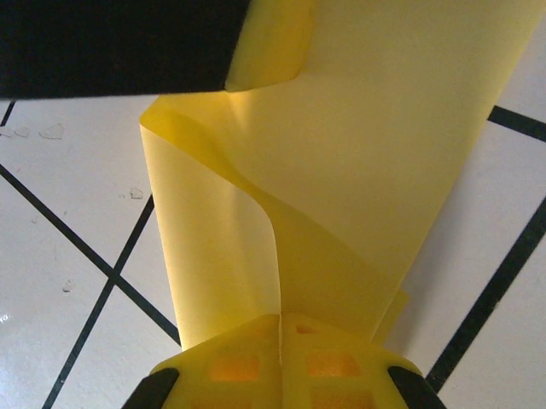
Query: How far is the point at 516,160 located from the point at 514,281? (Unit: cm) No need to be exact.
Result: 3 centimetres
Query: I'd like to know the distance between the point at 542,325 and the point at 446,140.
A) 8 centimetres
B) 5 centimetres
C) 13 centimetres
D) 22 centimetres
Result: B)
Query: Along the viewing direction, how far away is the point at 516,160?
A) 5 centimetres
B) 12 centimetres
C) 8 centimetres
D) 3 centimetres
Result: C)
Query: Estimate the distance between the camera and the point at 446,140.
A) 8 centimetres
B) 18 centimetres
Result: A)
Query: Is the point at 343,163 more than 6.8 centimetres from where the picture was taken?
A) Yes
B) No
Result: A)
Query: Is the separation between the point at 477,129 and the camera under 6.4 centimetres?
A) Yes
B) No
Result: B)
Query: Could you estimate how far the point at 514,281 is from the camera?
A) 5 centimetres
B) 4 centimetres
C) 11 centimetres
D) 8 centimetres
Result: D)
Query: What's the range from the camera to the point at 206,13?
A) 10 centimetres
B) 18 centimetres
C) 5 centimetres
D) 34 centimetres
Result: C)
